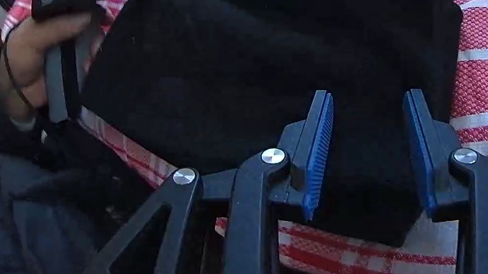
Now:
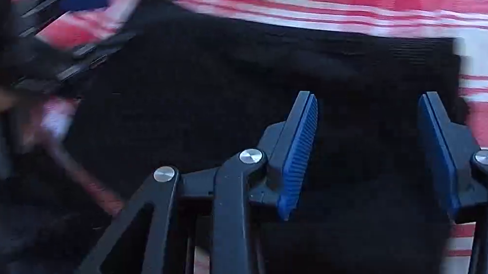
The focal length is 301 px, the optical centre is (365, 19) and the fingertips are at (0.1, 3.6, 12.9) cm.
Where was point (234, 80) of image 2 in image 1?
[232, 14]
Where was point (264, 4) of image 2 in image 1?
out of view
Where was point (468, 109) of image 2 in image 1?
[458, 14]
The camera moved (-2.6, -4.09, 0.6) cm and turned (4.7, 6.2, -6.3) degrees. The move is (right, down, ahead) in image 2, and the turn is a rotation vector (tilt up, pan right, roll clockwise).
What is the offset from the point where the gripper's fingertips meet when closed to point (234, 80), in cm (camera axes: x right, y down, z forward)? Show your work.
In image 1: (232, 14)
Lens distortion: too large to triangulate
Depth ≈ 16.4 cm
Right of the camera ≈ -7.8 cm
Down from the camera ≈ 3.6 cm
From the fingertips = (right, down, depth) - fingertips = (-7.8, 3.6, 16.4) - (0.1, 3.6, 12.9) = (-7.9, 0.0, 3.5) cm
Would the fingertips close on that exact spot? no
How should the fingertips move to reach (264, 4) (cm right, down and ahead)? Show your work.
In image 1: out of view, so can't triangulate
Depth ≈ 26.2 cm
Right of the camera ≈ -9.2 cm
Down from the camera ≈ -1.4 cm
From the fingertips = (right, down, depth) - fingertips = (-9.2, -1.4, 26.2) - (0.1, 3.6, 12.9) = (-9.3, -5.0, 13.3) cm
Would the fingertips close on that exact spot? no
